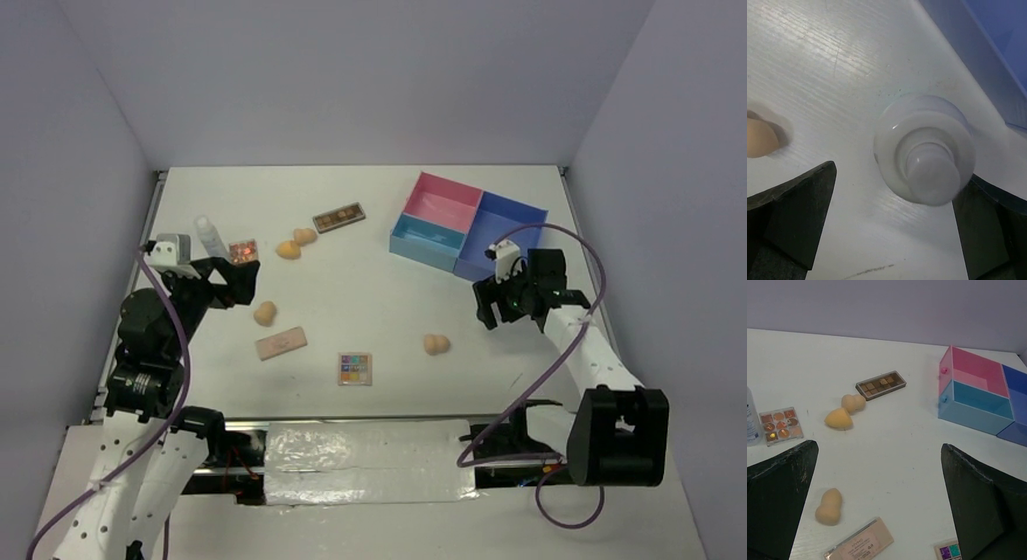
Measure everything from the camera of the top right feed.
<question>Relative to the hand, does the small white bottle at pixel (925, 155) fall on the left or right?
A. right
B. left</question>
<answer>A</answer>
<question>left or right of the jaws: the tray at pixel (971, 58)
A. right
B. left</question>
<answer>A</answer>
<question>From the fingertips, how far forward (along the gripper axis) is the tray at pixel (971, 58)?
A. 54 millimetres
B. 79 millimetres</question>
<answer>B</answer>
